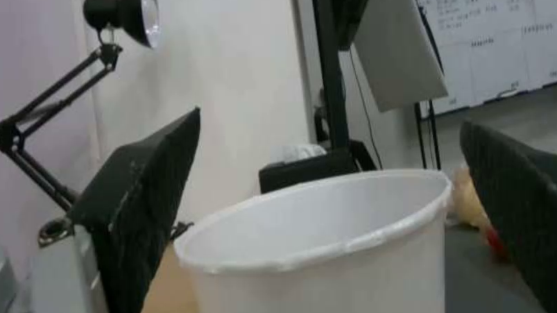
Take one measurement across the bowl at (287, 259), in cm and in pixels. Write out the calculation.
Actual size ≈ 19.2 cm
Endpoints: (179, 259), (444, 259)
Apparent size = 444 - 179 = 265 px
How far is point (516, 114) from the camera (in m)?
2.836
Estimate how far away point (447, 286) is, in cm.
31.5
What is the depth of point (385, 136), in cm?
299.5
